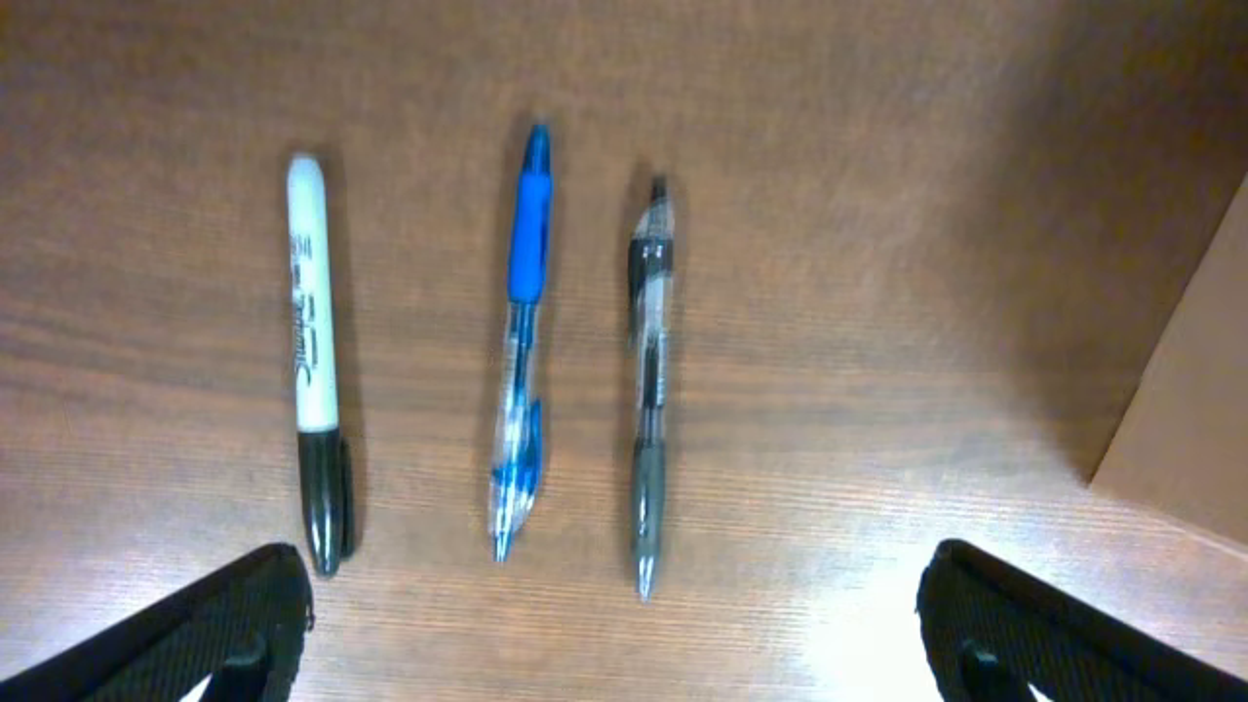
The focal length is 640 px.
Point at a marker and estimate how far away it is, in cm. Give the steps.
Pixel: (322, 447)
Edges: (298, 154), (333, 572)
Size in pixels = √((333 − 298)² + (572 − 154)²) = 419 px
Actual size ≈ 13.6 cm
Distance = focal length × actual size ÷ size in pixels = 640 × 13.6 ÷ 419 = 20.8 cm
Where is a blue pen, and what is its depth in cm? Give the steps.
Pixel: (517, 429)
Edges: (510, 547), (541, 125)
Size in pixels = √((541 − 510)² + (547 − 125)²) = 423 px
Actual size ≈ 14.2 cm
Distance = focal length × actual size ÷ size in pixels = 640 × 14.2 ÷ 423 = 21.5 cm
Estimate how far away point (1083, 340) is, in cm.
22.9
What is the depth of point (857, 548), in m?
0.230
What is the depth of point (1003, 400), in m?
0.229
